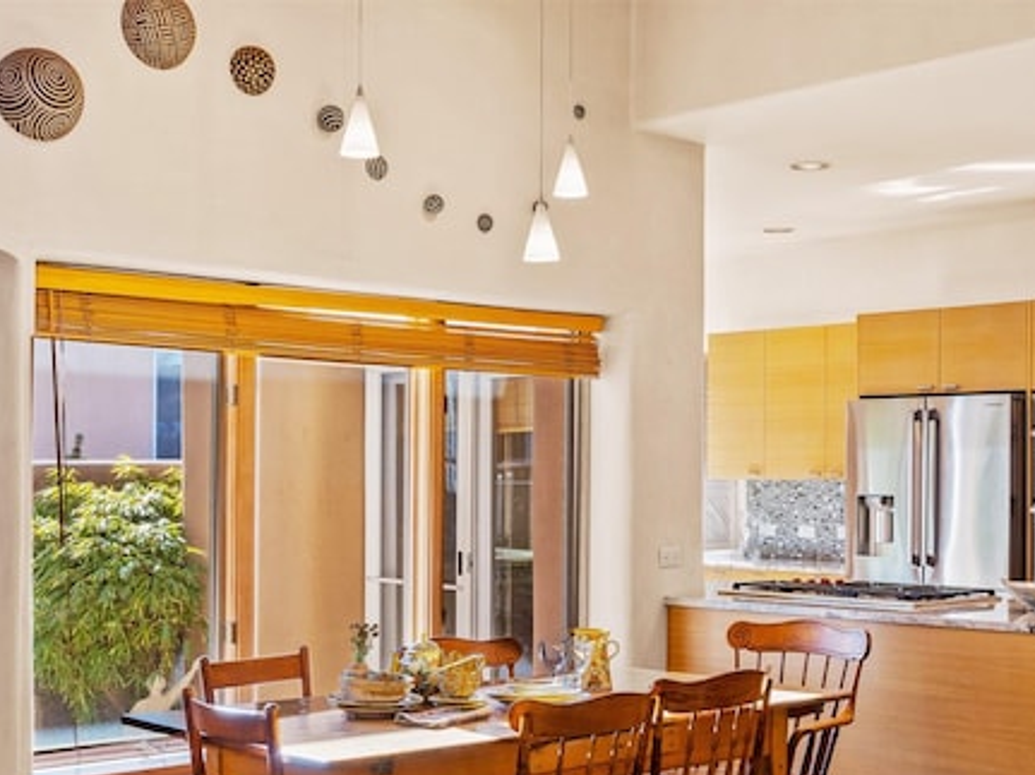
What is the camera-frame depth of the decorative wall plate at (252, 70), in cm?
484.0
